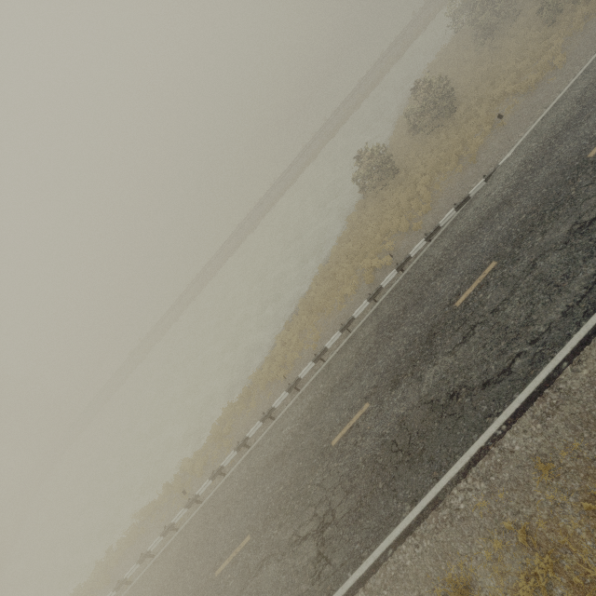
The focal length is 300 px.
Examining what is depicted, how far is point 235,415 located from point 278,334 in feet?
18.7

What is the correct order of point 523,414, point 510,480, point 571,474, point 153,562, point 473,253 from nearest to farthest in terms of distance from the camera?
1. point 571,474
2. point 510,480
3. point 523,414
4. point 473,253
5. point 153,562

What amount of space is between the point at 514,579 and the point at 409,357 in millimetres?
6472

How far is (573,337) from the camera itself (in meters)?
8.56

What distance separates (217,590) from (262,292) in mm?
19568

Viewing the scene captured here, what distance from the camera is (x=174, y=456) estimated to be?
21781mm

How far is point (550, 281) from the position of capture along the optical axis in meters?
9.75

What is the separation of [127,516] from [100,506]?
6.74 m

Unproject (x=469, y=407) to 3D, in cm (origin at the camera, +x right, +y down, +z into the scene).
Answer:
(540, 344, 937)

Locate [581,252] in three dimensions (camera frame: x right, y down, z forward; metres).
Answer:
(9.13, -1.45, 9.59)

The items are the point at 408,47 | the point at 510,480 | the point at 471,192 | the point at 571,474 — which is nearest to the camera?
the point at 571,474

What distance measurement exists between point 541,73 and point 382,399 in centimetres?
1931

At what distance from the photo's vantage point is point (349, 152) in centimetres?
3150

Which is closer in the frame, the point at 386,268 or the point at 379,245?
the point at 386,268

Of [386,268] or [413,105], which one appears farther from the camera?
[413,105]

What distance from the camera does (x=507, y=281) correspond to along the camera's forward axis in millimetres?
10727

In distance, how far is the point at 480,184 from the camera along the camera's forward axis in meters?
14.4

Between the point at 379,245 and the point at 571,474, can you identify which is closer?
the point at 571,474

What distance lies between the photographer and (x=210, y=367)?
1029 inches

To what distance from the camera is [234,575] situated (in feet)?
38.7

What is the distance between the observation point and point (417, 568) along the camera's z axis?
8227 mm

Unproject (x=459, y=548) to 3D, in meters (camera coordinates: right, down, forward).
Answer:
(4.27, 6.60, 7.87)
